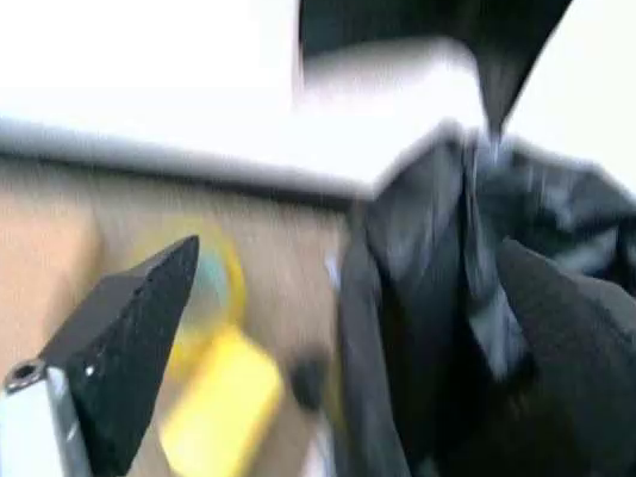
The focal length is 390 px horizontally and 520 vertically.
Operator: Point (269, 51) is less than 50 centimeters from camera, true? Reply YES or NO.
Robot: YES.
